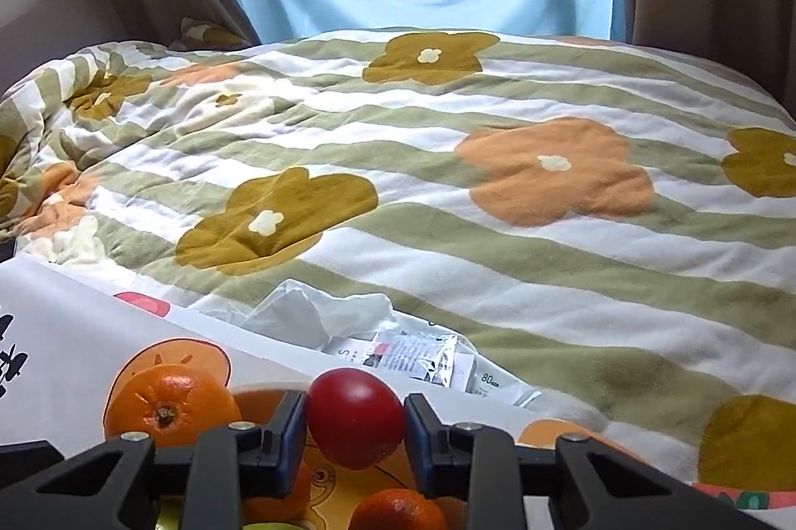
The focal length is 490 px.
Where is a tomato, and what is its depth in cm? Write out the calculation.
Pixel: (353, 413)
Edge pixels: (327, 371), (380, 460)
Apparent span = sqrt((380 - 327)**2 + (460 - 371)**2) = 104 px
Actual span ~ 3.0 cm
Distance from the camera = focal length * actual span / apparent span = 490 * 3.0 / 104 = 14.1 cm
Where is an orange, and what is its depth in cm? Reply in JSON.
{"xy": [390, 511], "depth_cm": 15.9}
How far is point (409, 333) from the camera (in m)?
0.46
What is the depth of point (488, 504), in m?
0.07
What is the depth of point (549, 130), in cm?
69.5
